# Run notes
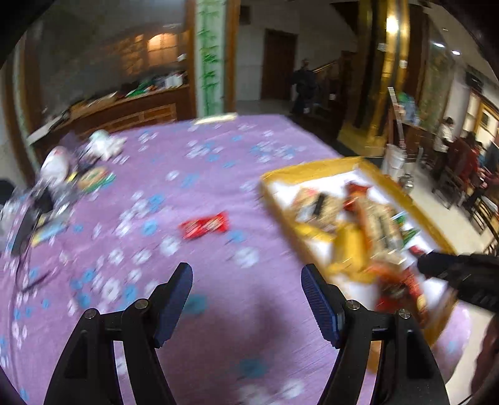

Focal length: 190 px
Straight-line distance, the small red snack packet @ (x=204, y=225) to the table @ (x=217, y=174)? Somewhere around 143 mm.
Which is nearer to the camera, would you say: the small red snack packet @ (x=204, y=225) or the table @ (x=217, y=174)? It looks like the small red snack packet is nearer.
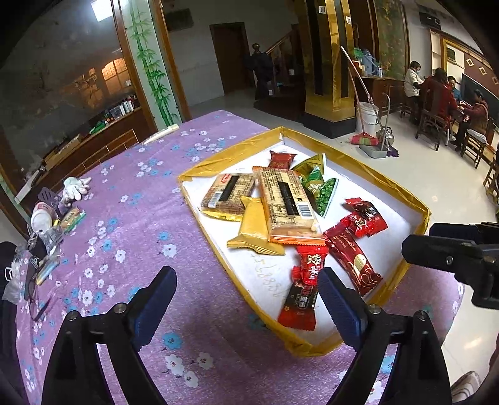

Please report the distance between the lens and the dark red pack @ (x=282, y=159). 295 mm or so.
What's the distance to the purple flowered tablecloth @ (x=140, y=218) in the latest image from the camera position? Roughly 311 mm from the viewpoint.
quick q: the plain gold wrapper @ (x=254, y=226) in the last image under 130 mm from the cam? No
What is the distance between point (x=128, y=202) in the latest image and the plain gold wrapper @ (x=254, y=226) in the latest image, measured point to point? That's roughly 305 mm.
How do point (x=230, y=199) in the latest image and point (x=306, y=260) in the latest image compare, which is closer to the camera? Looks like point (x=306, y=260) in the latest image.
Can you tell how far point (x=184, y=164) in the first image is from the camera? 376 mm, roughly.
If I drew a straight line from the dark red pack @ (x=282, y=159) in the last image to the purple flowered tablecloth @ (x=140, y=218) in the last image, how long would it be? roughly 269 mm
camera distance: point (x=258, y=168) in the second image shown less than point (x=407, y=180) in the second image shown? Yes
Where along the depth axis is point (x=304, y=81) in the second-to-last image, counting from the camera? Roughly 2360 mm from the viewpoint.
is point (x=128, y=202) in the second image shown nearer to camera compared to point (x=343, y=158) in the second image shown No
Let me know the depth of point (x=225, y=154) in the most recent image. About 333 mm from the camera.
